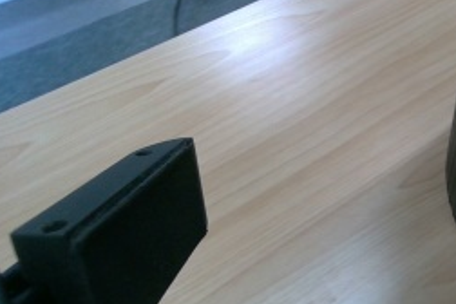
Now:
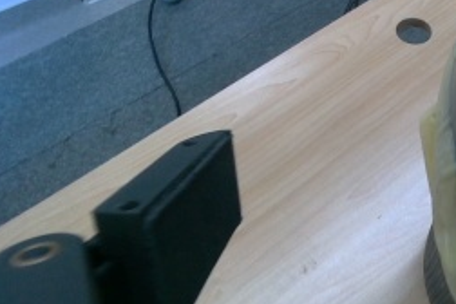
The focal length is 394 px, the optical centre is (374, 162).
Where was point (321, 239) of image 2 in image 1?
[347, 255]
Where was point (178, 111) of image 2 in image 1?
hidden
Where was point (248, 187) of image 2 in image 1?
[231, 157]
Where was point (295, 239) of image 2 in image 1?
[301, 252]
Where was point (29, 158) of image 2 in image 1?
hidden
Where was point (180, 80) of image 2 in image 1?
hidden
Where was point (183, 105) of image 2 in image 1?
hidden
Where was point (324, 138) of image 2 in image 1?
[363, 90]
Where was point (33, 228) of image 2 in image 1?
out of view
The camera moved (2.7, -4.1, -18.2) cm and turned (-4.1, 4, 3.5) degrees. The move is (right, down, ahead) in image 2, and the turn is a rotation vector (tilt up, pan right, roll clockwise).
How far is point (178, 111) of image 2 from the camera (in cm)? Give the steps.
Match in image 1: hidden, so can't triangulate
Depth ~ 122.0 cm
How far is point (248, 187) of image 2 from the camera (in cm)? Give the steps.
Match in image 1: (231, 157)
Lens distortion: small
With the camera's turn undone = (231, 157) rotated by (4.1, -4, -3.5) degrees = (198, 138)
Shift in x = 198 - 248 = -50 px
Pixels from centre = 198 - 374 = -176 px
Depth = (focal length * move right - pixels from centre * move ahead) / shift = (394 * 2.7 - (-176) * (-18.2)) / (-50) = (1063.8 - 3203.2) / (-50) = -2139.4 / (-50) = 42.8 cm
